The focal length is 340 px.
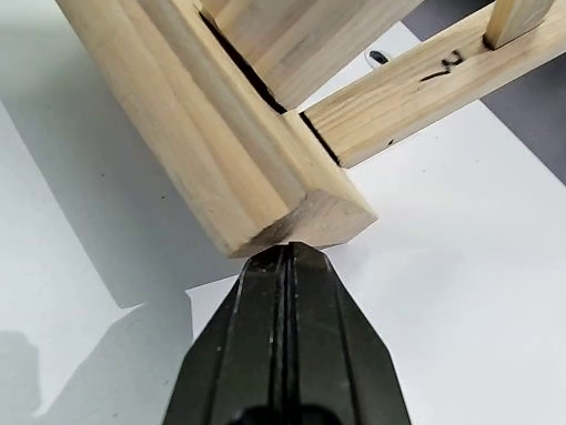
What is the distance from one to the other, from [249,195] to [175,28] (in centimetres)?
4.5

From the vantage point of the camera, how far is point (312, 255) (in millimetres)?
77

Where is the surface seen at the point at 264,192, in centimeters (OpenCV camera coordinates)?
(-0.4, -0.4, 7.4)

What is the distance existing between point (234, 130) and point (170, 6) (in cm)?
3.5

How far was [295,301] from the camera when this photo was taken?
0.065 m

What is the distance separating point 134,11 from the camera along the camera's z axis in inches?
3.42

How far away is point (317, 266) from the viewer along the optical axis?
0.236ft

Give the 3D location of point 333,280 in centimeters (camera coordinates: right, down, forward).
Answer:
(1.0, 1.4, 6.9)

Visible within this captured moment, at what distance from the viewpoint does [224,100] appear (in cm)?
7.8

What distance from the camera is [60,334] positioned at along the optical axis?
9.9cm

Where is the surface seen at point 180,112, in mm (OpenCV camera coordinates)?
(-24, -23, 79)

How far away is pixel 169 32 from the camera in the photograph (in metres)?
0.083

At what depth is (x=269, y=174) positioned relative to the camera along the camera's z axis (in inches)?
2.93

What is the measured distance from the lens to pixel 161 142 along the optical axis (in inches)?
3.20
